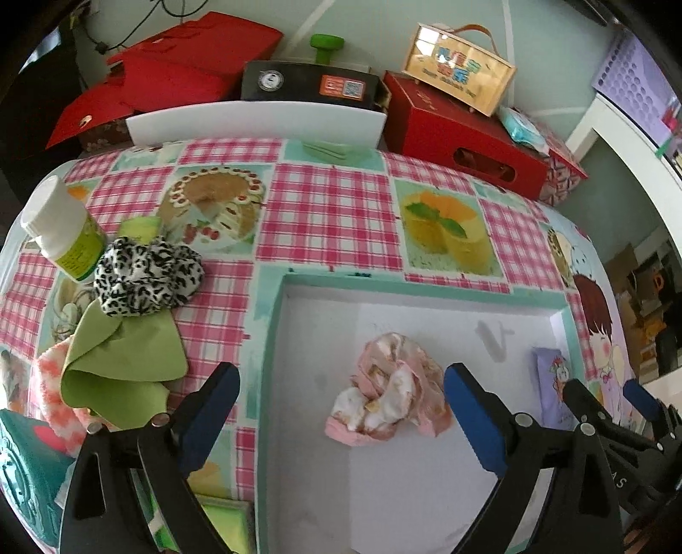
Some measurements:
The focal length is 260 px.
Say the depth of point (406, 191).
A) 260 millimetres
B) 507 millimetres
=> A)
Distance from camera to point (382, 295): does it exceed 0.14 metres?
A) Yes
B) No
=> A)
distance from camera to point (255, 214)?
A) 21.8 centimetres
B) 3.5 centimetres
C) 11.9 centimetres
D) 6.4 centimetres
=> A)
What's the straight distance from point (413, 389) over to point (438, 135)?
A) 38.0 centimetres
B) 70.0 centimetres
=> A)
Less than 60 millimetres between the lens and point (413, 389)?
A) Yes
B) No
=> B)
